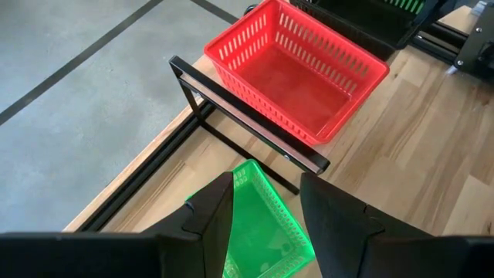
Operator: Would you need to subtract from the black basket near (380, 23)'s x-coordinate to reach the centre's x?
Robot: yes
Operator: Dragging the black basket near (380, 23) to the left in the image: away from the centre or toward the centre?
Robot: toward the centre
